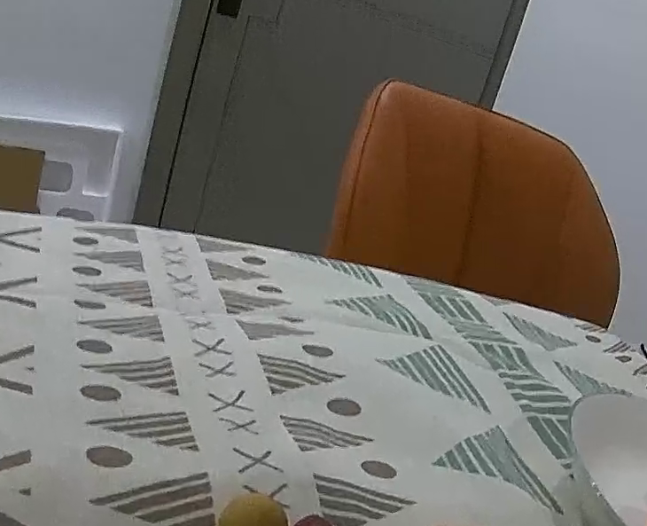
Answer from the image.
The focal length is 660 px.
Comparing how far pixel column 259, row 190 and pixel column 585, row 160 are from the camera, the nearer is pixel column 585, row 160.
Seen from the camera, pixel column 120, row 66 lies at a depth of 1.5 m.
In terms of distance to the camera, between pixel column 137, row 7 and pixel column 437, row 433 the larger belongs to pixel column 137, row 7.
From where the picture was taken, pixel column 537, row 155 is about 0.9 m away.
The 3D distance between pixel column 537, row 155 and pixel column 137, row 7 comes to 1.1 m.
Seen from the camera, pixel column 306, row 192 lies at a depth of 1.8 m.
